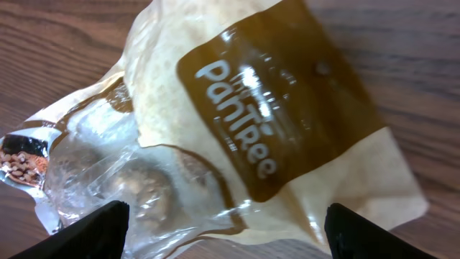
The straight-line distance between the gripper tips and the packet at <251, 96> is 4.9 centimeters.
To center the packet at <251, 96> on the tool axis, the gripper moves 1.0 centimeters to the right and 4.4 centimeters up.
